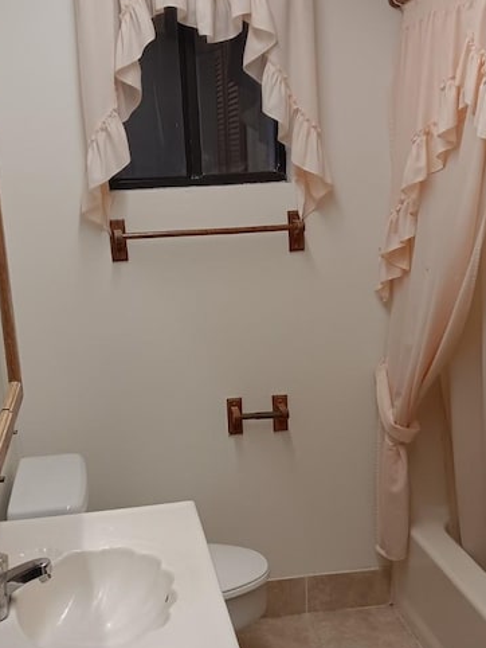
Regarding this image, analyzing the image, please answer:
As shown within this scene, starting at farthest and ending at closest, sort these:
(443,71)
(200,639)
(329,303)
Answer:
(329,303)
(443,71)
(200,639)

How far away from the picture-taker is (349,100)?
9.72ft

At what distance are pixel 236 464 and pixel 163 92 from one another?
4.09 ft

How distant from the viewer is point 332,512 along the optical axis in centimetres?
318

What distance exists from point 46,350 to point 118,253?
1.28ft

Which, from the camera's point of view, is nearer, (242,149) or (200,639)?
(200,639)

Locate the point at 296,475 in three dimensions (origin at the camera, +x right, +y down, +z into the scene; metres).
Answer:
(0.19, 0.53, 3.13)

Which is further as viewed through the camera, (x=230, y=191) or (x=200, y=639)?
(x=230, y=191)

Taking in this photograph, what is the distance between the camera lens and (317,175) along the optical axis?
9.53 ft

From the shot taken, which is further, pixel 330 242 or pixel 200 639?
pixel 330 242

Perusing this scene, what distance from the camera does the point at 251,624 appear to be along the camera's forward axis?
294 centimetres

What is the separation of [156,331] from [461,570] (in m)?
1.23

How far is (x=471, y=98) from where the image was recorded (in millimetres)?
2383

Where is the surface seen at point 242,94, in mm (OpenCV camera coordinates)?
(-2, -736, 2991)

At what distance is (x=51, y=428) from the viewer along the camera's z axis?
2938 mm

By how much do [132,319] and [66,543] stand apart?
110cm

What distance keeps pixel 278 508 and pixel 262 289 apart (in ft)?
2.56

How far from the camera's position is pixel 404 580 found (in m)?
3.15

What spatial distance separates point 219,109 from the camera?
298cm

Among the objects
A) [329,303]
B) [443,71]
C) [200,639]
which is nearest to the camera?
[200,639]

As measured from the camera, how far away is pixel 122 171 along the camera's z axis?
9.51 ft

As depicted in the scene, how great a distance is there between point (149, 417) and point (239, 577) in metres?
0.64

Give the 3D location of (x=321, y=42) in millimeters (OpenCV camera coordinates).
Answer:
(247, -881, 2926)
